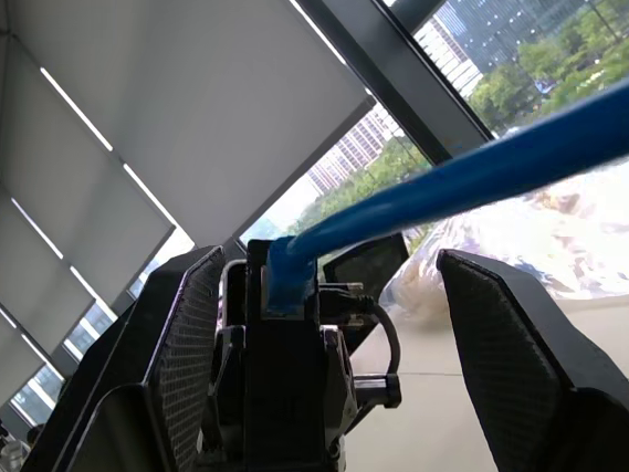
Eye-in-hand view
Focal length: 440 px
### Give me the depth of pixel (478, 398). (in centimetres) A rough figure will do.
Around 9 cm.

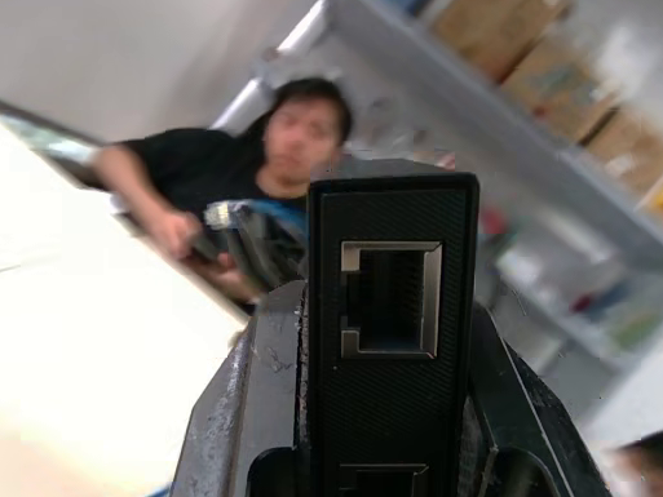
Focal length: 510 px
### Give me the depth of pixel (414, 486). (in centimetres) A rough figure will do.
Around 7 cm.

